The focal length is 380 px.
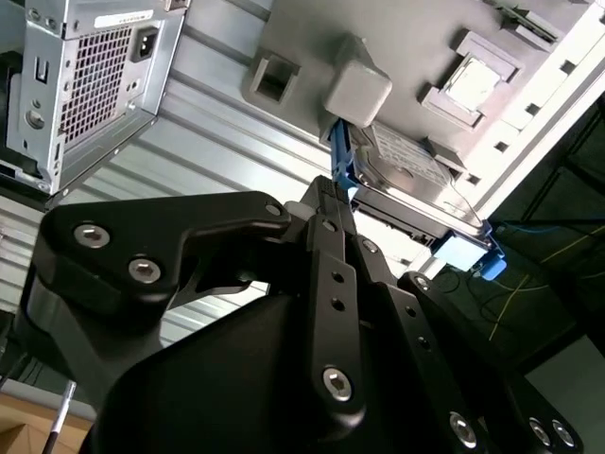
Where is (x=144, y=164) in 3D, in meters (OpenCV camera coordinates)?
(-0.163, -0.063, 0.386)

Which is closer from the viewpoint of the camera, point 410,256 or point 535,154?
point 535,154

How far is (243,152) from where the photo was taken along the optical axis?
1.226 feet

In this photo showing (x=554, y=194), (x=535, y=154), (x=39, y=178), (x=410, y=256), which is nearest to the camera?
(x=39, y=178)

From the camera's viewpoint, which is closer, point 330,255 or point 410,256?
point 330,255

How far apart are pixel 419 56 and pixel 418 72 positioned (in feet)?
0.042

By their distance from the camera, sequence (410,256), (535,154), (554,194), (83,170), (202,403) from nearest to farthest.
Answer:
(202,403)
(83,170)
(535,154)
(410,256)
(554,194)

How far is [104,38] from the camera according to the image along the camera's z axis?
225mm

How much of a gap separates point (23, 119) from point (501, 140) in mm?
370

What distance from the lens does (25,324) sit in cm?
8.0

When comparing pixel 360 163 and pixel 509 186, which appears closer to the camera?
pixel 360 163

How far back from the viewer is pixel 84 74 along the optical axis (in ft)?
0.729

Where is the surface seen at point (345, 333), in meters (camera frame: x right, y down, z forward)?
(0.009, 0.022, 0.077)

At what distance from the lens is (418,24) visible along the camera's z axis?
0.297 m

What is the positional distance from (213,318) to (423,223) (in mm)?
362

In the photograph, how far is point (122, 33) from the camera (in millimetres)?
245

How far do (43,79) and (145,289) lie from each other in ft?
0.528

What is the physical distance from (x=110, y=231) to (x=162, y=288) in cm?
1.8

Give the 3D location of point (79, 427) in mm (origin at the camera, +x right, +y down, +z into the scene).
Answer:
(-566, 518, 945)

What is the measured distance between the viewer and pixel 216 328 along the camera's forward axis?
0.243 ft

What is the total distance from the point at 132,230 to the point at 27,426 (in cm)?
115.8

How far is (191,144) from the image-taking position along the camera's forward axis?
14.63 inches

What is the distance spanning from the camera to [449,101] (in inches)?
12.54
